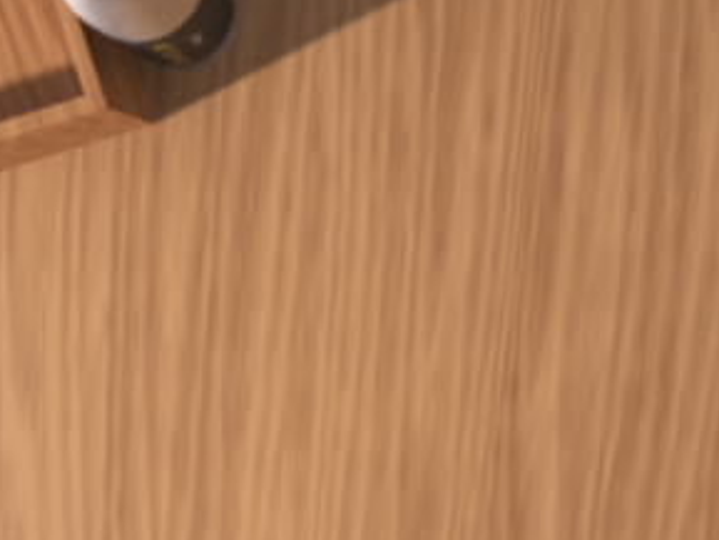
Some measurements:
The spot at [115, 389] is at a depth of 16.5 in.
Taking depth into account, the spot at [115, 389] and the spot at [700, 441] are 9.4 in apart.
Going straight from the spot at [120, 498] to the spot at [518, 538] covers 6.5 in.
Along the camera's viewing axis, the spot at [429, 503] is 16.3 in out.
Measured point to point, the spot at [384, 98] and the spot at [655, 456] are 7.1 in apart.
